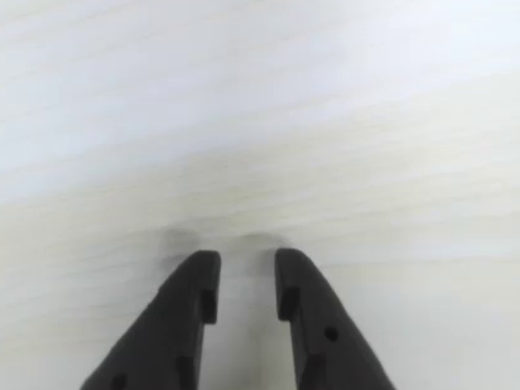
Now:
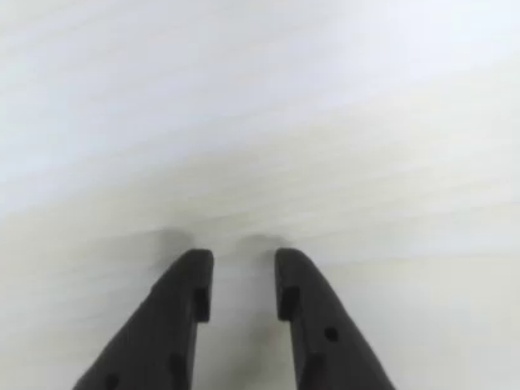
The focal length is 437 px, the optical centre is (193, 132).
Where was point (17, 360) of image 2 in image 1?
[16, 349]
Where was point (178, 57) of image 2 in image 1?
[201, 53]
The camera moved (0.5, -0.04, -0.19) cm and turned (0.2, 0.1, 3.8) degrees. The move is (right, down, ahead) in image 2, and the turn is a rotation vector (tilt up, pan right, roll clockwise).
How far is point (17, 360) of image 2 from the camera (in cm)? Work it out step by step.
In image 1: (16, 349)
Lens distortion: small
With the camera's turn undone = (16, 349) rotated by (-0.2, -0.1, -3.8) degrees = (30, 362)
Shift in x = 30 - 17 = 13 px
Pixels from centre = 30 - 193 = -163 px
Depth = (focal length × move right - pixels from centre × move ahead) / shift = (437 × 0.5 - (-163) × (-0.19)) / 13 = (218.5 - 30.97) / 13 = 187.53 / 13 = 14.4 cm
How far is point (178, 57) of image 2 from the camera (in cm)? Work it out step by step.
In image 1: (201, 53)
Lens distortion: small
With the camera's turn undone = (201, 53) rotated by (-0.2, -0.1, -3.8) degrees = (195, 54)
Shift in x = 195 - 178 = 17 px
Pixels from centre = 195 - 193 = 2 px
Depth = (focal length × move right - pixels from centre × move ahead) / shift = (437 × 0.5 - 2 × (-0.19)) / 17 = (218.5 - (-0.38)) / 17 = 218.88 / 17 = 12.9 cm
